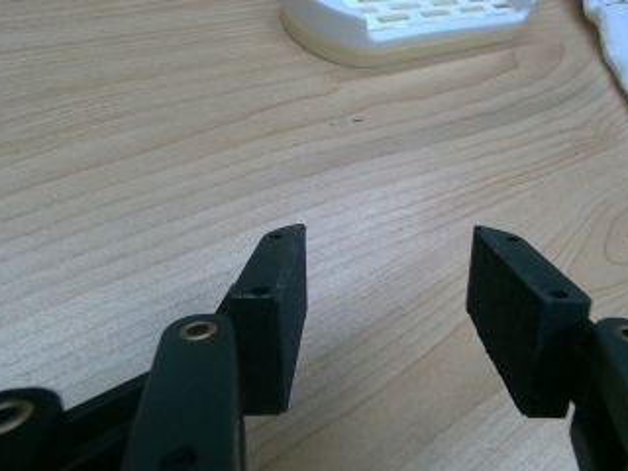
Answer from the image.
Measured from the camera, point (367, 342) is 13 centimetres away.
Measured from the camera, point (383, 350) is 13 centimetres away.
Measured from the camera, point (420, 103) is 21 centimetres away.
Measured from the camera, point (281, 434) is 11 centimetres away.
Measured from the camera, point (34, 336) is 12 centimetres away.
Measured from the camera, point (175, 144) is 16 centimetres away.
